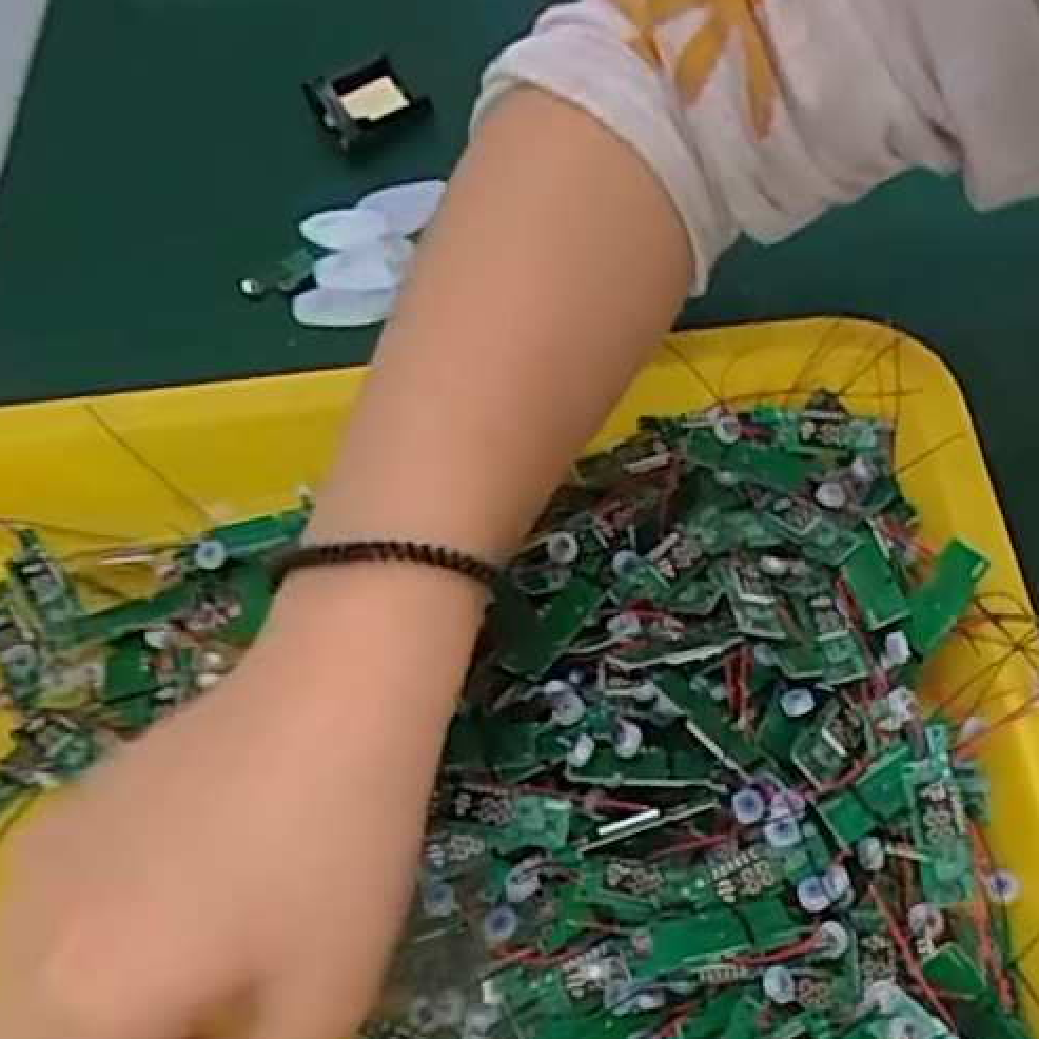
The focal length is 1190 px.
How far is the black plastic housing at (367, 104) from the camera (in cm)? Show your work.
Endpoints: (334, 143), (426, 97)
Actual size ≈ 4.0 cm
Size in the image = √((426 - 334)² + (143 - 97)²) = 103 px
Depth = focal length × actual size / size in the image = 1190 × 4.0 / 103 = 46.2 cm
